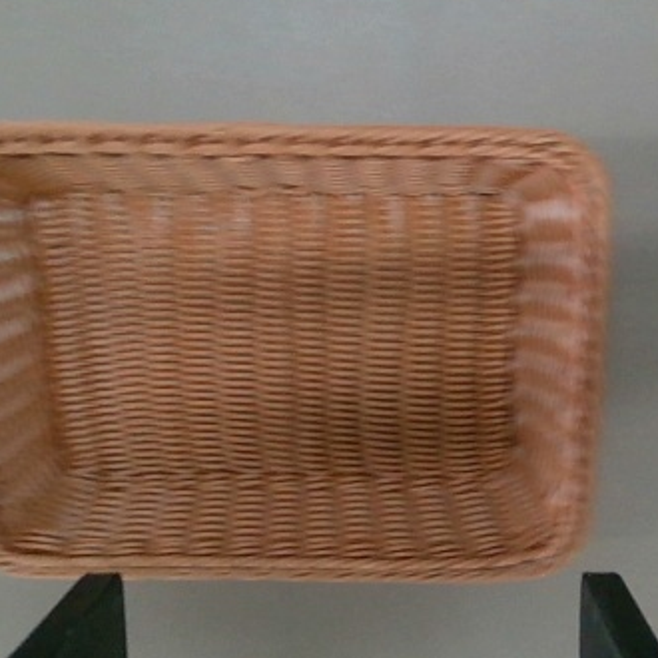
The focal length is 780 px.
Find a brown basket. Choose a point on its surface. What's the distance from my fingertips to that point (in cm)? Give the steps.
Where the fingertips would meet: pixel (354, 590), depth ≈ 16.4 cm
Brown basket: pixel (230, 349), depth ≈ 45.1 cm
Forward = object depth − fingertip depth = 45.1 − 16.4 = 28.7 cm
Right of the fingertips ≈ -9.0 cm
Down from the fingertips ≈ -3.2 cm
Straight-line distance = √(forward² + right² + down²) = √(28.7² + (-9.0)² + (-3.2)²) = 30.2 cm
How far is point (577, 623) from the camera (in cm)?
50.0
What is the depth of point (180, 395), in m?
0.458
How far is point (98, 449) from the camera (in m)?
0.463
